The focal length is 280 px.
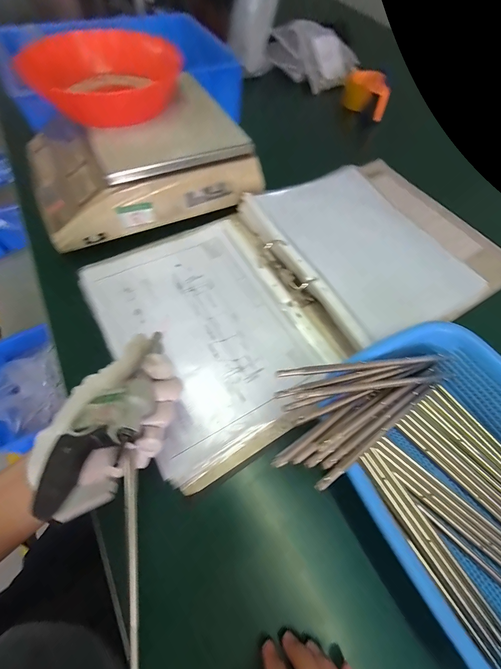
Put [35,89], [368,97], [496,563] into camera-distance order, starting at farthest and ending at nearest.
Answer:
[368,97]
[35,89]
[496,563]

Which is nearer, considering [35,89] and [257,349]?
[257,349]

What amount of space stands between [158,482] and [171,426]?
3.70 inches

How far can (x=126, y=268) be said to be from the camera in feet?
1.326

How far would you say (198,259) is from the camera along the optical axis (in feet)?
1.380

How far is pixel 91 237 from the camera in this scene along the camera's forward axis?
397 millimetres

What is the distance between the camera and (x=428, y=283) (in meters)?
0.421

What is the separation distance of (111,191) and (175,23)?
1.701 ft

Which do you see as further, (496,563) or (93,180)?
(93,180)

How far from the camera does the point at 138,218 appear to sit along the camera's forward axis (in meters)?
0.405

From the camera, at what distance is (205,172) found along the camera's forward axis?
1.318 ft

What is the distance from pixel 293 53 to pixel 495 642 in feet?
3.477

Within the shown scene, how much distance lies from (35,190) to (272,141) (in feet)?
2.225

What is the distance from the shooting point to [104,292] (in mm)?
381

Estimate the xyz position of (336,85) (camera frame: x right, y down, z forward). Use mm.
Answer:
(217, -624, 708)

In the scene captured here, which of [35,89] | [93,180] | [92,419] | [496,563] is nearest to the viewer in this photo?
[92,419]

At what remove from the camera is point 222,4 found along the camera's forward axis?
3.146ft

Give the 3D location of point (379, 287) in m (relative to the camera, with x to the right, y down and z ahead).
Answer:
(0.203, -0.073, 0.444)

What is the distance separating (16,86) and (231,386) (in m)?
0.555

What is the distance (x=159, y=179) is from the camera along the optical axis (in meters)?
0.381

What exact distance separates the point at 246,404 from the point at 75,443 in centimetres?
17.3

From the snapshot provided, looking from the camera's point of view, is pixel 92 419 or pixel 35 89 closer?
pixel 92 419

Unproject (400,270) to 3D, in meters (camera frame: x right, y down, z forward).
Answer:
(0.231, -0.098, 0.435)
